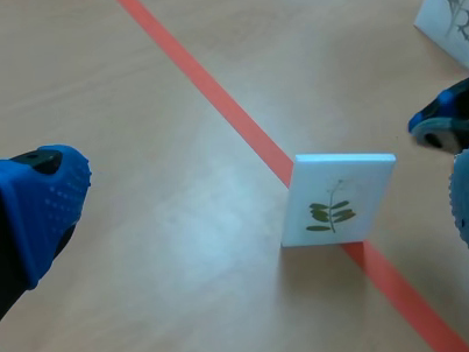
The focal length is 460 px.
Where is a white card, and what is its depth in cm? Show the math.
Location: (338, 189)
Opposite edges: (289, 200), (381, 200)
Apparent span = 381 − 289 = 92 px
Physical span ≈ 6.1 cm
Depth = focal length × physical span / apparent span = 460 × 6.1 / 92 = 30.5 cm
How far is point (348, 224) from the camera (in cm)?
31.2
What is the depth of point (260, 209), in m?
0.342
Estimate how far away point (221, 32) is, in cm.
45.8
